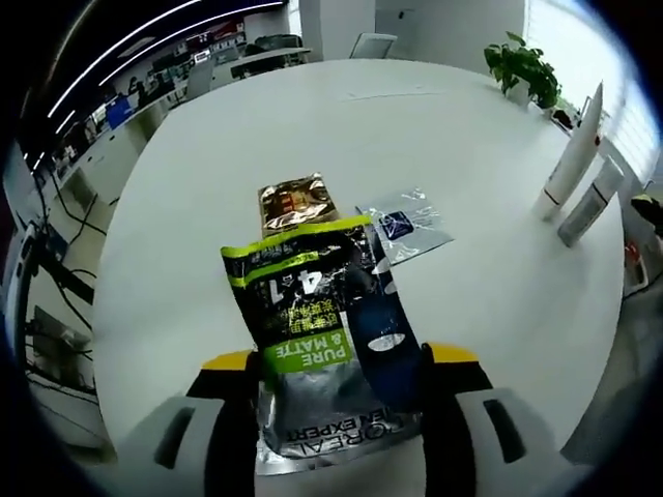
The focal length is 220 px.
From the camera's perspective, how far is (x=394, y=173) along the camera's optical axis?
8.29 inches

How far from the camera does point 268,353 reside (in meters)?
0.113

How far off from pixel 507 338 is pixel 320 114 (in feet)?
1.219

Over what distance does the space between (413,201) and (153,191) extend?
1.137ft

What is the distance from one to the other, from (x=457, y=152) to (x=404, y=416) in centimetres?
29.0

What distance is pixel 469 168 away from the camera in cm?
21.8

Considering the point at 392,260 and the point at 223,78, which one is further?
the point at 223,78

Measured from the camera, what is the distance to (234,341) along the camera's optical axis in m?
0.126

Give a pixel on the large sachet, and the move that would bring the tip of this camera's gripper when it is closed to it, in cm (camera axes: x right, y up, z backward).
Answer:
[322,347], offset (-0.5, -0.5, 1.0)

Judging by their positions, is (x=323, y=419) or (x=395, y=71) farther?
(x=395, y=71)

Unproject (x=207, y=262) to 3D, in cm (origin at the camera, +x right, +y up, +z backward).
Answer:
(-10.8, -1.2, -16.1)

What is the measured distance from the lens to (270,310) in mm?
129

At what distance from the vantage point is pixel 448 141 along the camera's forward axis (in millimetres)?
254

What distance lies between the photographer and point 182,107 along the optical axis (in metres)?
0.541

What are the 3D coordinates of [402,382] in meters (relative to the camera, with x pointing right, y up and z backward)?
(0.035, -0.071, -0.096)

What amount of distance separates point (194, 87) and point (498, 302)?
83.80 inches

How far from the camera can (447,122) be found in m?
0.292

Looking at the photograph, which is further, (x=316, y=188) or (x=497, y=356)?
(x=316, y=188)
